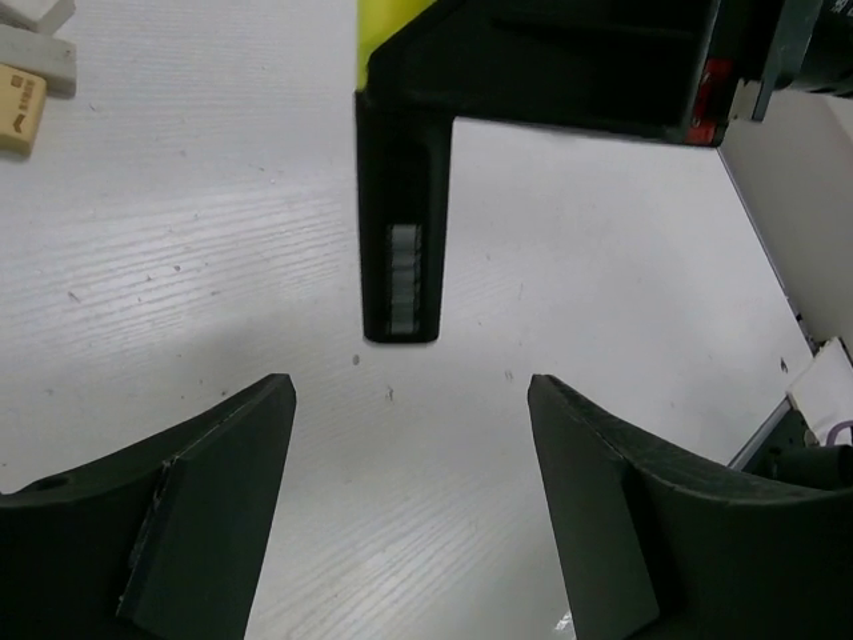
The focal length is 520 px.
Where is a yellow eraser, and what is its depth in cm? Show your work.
Location: (21, 90)
Endpoints: (23, 72), (23, 154)
Apparent size = 154 - 72 = 82 px
Real size ~ 3.5 cm
Depth = focal length * real size / apparent size = 520 * 3.5 / 82 = 22.2 cm
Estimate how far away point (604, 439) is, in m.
0.093
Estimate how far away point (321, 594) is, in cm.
24.0
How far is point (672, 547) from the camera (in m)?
0.062
